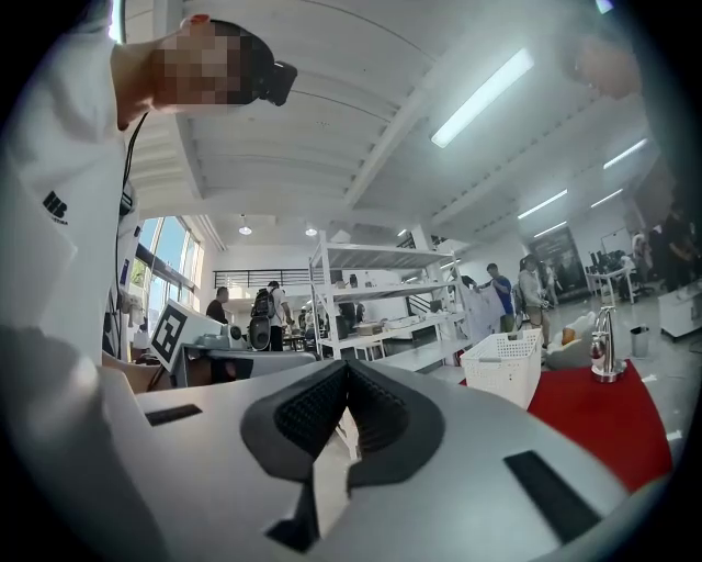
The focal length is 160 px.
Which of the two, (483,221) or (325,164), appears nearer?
(325,164)

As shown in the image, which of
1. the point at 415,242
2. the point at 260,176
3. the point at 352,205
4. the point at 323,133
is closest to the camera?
the point at 323,133

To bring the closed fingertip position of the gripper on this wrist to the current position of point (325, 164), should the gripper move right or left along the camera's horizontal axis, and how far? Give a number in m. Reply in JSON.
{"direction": "left", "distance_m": 0.279}

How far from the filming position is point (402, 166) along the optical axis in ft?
6.307

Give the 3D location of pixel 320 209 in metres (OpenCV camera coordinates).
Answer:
(-0.398, -0.994, 2.251)

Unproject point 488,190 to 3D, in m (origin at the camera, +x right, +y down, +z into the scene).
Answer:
(2.361, -1.480, 2.086)

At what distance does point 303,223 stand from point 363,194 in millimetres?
4794

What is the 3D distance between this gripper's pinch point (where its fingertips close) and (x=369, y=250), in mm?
1706

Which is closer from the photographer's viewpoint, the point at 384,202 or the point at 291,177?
the point at 291,177

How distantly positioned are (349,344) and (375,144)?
2.097m

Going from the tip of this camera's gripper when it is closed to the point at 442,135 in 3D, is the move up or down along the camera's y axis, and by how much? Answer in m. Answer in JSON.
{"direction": "up", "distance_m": 1.365}

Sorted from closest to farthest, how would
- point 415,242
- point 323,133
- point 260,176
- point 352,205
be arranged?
point 323,133 → point 260,176 → point 352,205 → point 415,242

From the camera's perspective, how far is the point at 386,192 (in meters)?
2.435

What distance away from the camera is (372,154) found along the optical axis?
1631 millimetres

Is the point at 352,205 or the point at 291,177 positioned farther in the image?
the point at 352,205

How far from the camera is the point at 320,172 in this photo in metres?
1.906

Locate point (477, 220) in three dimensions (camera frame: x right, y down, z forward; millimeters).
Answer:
(3292, -1483, 3448)

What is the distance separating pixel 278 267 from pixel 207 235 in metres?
3.529

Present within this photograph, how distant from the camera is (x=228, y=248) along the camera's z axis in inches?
275.79

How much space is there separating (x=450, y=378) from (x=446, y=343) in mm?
526

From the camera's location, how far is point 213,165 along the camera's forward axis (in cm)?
137.4

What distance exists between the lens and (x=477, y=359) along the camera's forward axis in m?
0.464

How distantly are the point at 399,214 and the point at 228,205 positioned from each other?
9.034 feet

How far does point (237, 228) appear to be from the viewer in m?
6.193

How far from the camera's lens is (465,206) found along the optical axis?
2533mm

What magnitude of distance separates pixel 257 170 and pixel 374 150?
142.0 centimetres

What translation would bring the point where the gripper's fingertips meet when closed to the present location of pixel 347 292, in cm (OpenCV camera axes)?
(-0.6, 7.4, 134.5)
